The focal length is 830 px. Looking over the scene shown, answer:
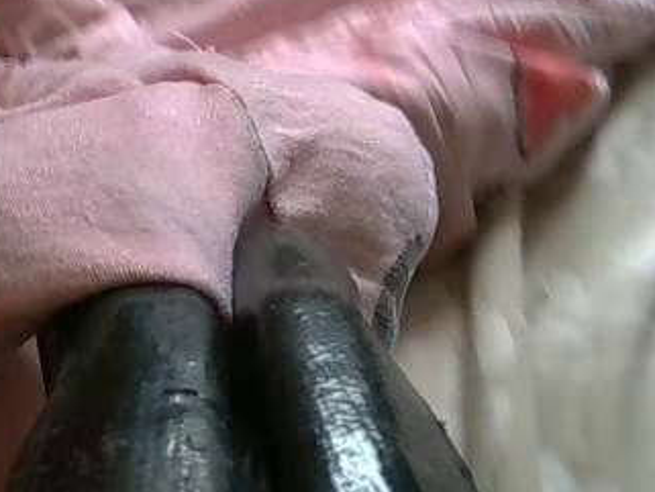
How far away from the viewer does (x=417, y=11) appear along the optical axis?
360 millimetres

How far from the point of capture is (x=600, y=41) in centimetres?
41.0

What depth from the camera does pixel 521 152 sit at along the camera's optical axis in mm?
350

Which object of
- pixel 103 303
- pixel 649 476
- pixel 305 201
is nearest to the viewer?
pixel 103 303

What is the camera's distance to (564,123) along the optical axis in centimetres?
36.9

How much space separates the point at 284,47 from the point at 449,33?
0.069 meters

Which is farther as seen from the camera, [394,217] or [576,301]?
[576,301]

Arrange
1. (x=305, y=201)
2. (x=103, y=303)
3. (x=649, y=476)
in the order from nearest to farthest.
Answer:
(x=103, y=303) < (x=305, y=201) < (x=649, y=476)

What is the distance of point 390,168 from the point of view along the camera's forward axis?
0.419 ft

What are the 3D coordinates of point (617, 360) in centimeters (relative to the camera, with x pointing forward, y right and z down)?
(34.1, 11.1, 4.4)

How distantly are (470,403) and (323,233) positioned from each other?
0.212 meters

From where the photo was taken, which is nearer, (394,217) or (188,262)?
(188,262)

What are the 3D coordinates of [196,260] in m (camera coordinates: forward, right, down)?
(0.071, -0.012, 0.001)

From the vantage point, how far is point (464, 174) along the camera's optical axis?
0.332 meters

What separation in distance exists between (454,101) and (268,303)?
27.0cm

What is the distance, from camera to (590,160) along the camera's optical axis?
0.409m

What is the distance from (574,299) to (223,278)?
0.304 metres

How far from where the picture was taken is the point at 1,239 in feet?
0.236

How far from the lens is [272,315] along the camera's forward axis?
0.218 feet

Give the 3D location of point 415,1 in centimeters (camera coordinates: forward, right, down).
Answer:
(36.8, 3.8, -10.9)

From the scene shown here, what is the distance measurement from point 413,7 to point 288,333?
322mm

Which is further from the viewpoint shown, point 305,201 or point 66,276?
point 305,201

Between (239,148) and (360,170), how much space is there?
30 mm
